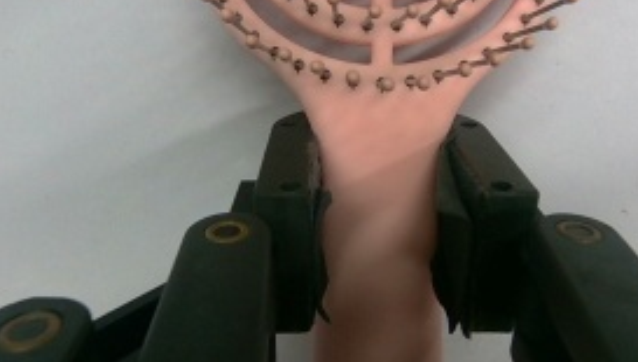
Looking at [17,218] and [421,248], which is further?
[17,218]

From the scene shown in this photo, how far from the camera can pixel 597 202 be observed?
112 millimetres

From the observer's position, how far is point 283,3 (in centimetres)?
8.9

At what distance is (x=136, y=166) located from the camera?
0.377 feet

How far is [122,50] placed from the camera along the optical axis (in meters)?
0.112

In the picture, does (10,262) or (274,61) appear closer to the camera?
(274,61)

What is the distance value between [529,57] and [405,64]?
0.124 feet

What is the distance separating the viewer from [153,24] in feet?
0.366

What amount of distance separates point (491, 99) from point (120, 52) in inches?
3.24

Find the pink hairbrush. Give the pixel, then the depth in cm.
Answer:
(377, 36), 8.9 cm

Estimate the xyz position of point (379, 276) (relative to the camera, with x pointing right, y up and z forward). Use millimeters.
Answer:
(11, -17, 93)

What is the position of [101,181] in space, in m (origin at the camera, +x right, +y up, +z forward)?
(-0.048, 0.000, 0.115)

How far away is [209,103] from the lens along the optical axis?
113 mm

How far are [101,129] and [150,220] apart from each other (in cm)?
2.3

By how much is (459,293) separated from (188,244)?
43mm

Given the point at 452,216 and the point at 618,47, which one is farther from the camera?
the point at 618,47

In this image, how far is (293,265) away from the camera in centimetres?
8.0

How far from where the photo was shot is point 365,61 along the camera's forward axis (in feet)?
0.299
